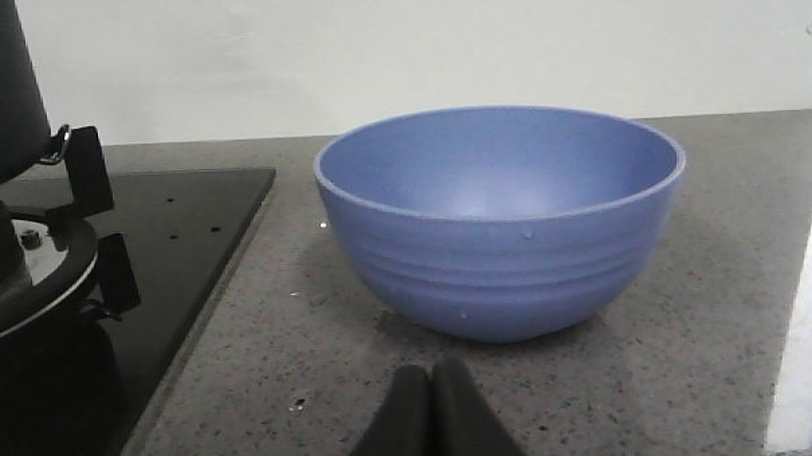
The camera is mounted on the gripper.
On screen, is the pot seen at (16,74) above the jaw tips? yes
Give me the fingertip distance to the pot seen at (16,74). 276 mm
